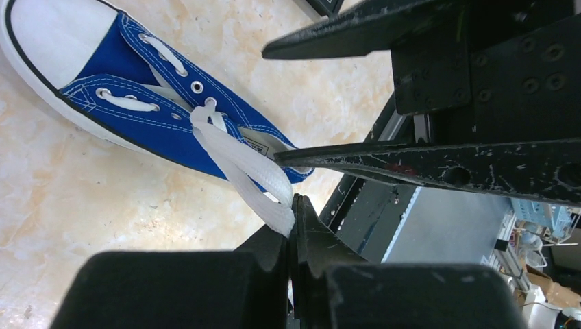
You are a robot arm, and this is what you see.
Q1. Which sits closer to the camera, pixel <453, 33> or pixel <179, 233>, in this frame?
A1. Looks like pixel <453, 33>.

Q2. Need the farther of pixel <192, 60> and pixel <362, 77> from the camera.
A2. Farther: pixel <362, 77>

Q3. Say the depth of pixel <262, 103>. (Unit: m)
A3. 0.332 m, roughly.

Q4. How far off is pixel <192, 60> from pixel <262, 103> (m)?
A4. Approximately 0.085 m.

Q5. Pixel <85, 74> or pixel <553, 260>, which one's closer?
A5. Pixel <85, 74> is the nearer one.

